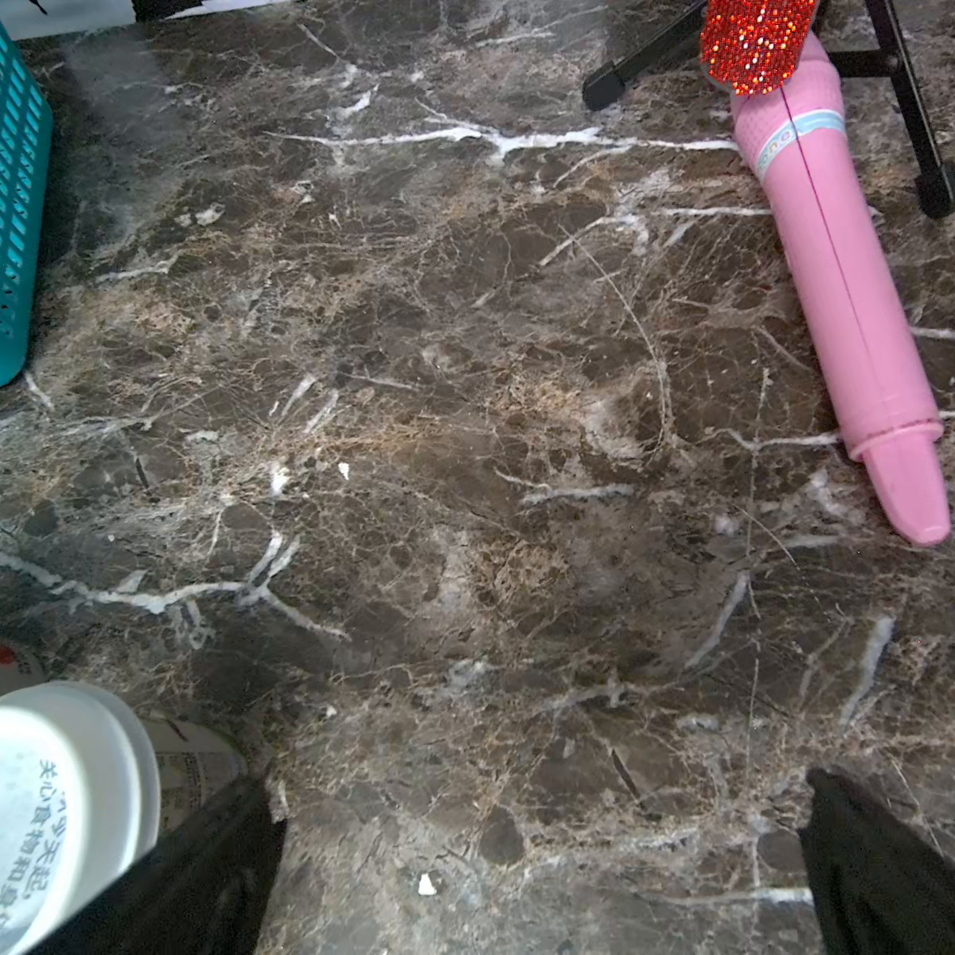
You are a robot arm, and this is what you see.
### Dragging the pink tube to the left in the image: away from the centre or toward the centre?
Toward the centre

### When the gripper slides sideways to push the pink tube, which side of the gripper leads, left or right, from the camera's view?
Right

